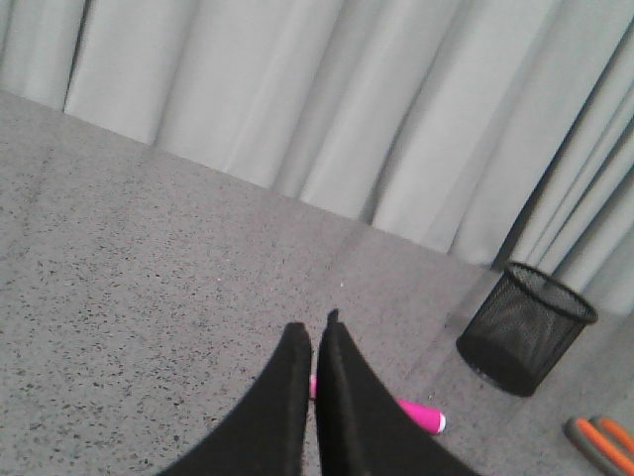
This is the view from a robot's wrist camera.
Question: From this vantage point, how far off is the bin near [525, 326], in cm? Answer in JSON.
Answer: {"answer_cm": 42.4}

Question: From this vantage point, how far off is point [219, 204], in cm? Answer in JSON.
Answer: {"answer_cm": 54.0}

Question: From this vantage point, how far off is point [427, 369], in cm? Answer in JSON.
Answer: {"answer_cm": 42.6}

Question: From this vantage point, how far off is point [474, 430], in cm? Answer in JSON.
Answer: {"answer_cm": 37.8}

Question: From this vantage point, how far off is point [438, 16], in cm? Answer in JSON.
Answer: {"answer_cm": 58.4}

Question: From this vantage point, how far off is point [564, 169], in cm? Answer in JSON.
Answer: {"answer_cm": 71.5}

